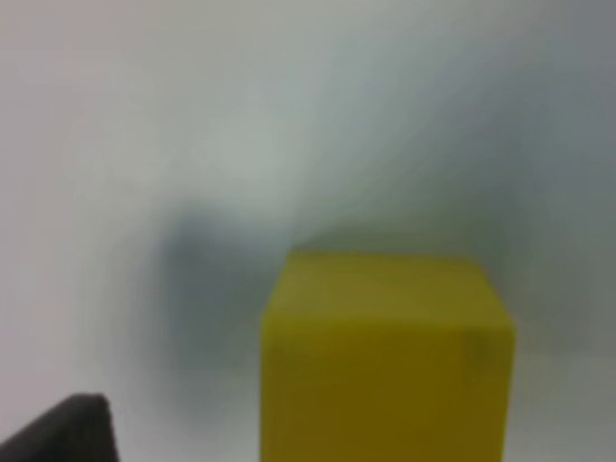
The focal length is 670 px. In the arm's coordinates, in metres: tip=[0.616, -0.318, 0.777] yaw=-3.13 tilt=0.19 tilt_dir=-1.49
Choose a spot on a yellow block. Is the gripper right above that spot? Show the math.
Yellow block: pixel (386, 348)
Where the gripper would land: (381, 424)
Gap right in the picture ~ 0.001 m
Gap up in the picture ~ 0.017 m
Picture right, in the arm's axes = (cos(yaw), sin(yaw)) = (cos(-3.13), sin(-3.13)) = (-1.000, -0.012)
Picture up, in the arm's axes = (-sin(yaw), cos(yaw)) = (0.012, -1.000)
Move = gap right * picture right + gap up * picture up = 0.001 * (-1.000, -0.012) + 0.017 * (0.012, -1.000) = (-0.001, -0.017) m
Goal = tip + move = (0.616, -0.318) + (-0.001, -0.017) = (0.615, -0.335) m
Distance to move = sqrt((-0.001)**2 + (-0.017)**2) = 0.017 m
Lined up (within 0.02 m)? 0.017 < 0.02, so yes
